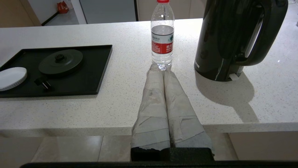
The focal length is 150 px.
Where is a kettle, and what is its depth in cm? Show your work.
Location: (232, 40)
Opposite edges: (201, 30), (272, 44)
Span in the image = sqrt((272 - 201)^2 + (44 - 30)^2) = 72 px
Actual span: about 15.4 cm
Depth = focal length * actual span / span in the image = 150 * 15.4 / 72 = 32.1 cm
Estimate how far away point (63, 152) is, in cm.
117.4
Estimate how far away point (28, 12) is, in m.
2.486
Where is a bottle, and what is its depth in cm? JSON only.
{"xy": [162, 37], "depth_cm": 38.4}
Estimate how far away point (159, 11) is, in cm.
35.6
